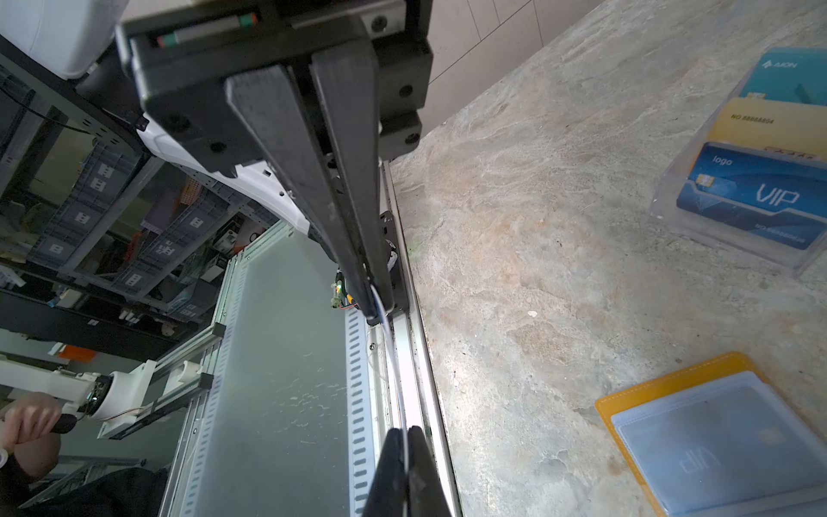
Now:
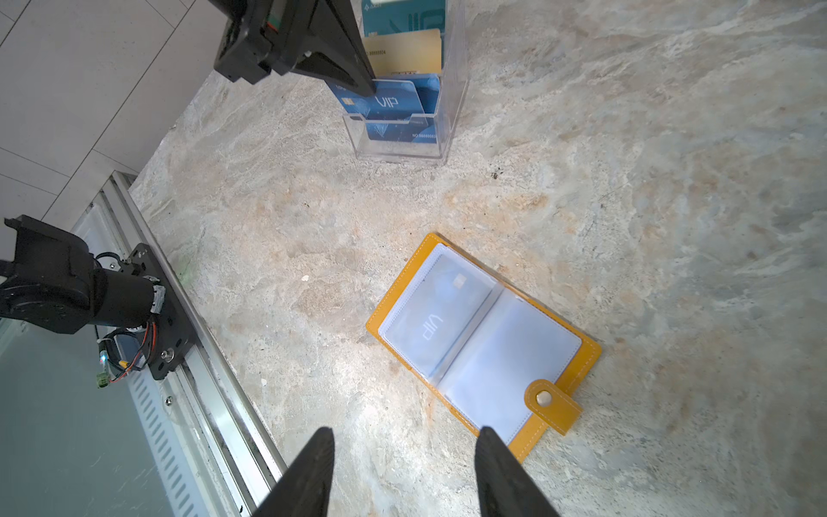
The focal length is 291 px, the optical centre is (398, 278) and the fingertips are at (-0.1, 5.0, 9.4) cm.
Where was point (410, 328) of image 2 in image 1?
[663, 443]
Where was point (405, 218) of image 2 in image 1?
[695, 314]
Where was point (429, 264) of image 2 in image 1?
[722, 387]
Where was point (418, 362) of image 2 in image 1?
[660, 487]
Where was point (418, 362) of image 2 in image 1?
[659, 487]
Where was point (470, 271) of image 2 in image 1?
[796, 432]
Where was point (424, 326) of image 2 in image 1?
[686, 453]
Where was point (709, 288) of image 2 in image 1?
out of view
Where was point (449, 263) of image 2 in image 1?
[760, 403]
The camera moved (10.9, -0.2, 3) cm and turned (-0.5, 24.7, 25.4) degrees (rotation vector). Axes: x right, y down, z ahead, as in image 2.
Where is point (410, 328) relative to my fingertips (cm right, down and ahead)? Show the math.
Match in image 1: (663, 443)
Lens distortion: small
Corrected for the turn = (663, 443) rotated by (0.5, -24.7, -25.4) degrees = (523, 325)
Disparity in x = 523 - 410 = 113 px
Pixels from centre = 523 - 398 = 125 px
Depth = (focal length * move right - pixels from centre * move ahead) / disparity = (291 * 10.9 - 125 * 3) / 113 = (3171.9 - 375) / 113 = 2796.9 / 113 = 24.8 cm
Right of the camera: about 1.0 cm
Down from the camera: about 4.0 cm
From the fingertips = (right, down, depth) - fingertips = (1.0, 4.0, 24.8) - (-0.1, 5.0, 9.4) = (1.1, -1.0, 15.4) cm
Would the fingertips close on that exact spot? no
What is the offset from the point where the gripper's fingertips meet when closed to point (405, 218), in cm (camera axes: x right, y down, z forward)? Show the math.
Match in image 1: (695, 314)
Lens distortion: small
Corrected for the turn = (695, 314) rotated by (0.5, -24.7, -25.4) degrees = (502, 228)
Disparity in x = 502 - 405 = 97 px
Pixels from centre = 502 - 398 = 104 px
Depth = (focal length * move right - pixels from centre * move ahead) / disparity = (291 * 10.9 - 104 * 3) / 97 = (3171.9 - 312) / 97 = 2859.9 / 97 = 29.5 cm
Right of the camera: about 0.7 cm
Down from the camera: about -5.6 cm
From the fingertips = (right, down, depth) - fingertips = (0.7, -5.6, 29.5) - (-0.1, 5.0, 9.4) = (0.8, -10.6, 20.1) cm
Would the fingertips close on that exact spot? no
